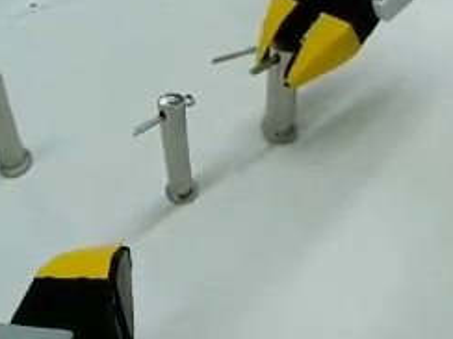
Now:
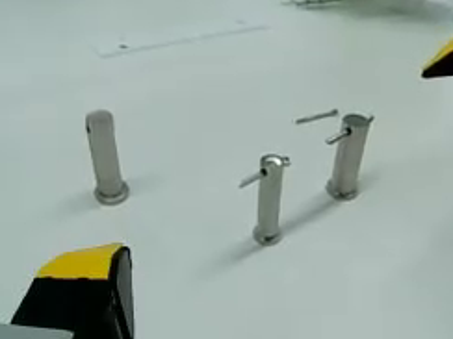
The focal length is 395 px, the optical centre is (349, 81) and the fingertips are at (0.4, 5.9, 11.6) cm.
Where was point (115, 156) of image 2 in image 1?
[11, 121]
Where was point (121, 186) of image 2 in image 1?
[23, 154]
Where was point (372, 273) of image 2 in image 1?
[308, 226]
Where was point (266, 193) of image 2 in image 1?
[171, 141]
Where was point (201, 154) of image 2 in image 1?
[108, 108]
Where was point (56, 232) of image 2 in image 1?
out of view
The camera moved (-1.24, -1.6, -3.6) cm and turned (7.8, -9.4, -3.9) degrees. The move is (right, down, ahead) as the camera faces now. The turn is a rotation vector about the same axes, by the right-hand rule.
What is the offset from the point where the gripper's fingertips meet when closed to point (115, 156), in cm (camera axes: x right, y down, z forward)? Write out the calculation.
Same point in image 1: (11, 121)
Lens distortion: too large to triangulate
Estimated depth: about 22.7 cm
Right of the camera: about -15.6 cm
Down from the camera: about 5.0 cm
Offset = (right, down, depth) - fingertips = (-15.6, 5.0, 22.7) - (0.4, 5.9, 11.6) = (-16.0, -0.9, 11.1) cm
If I closed now, would that point be between the fingertips? no
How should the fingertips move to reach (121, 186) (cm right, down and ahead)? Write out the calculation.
Same point in image 1: (23, 154)
Lens distortion: too large to triangulate
Estimated depth: about 23.8 cm
Right of the camera: about -16.1 cm
Down from the camera: about 7.4 cm
Offset = (right, down, depth) - fingertips = (-16.1, 7.4, 23.8) - (0.4, 5.9, 11.6) = (-16.5, 1.5, 12.2) cm
If I closed now, would that point be between the fingertips? no
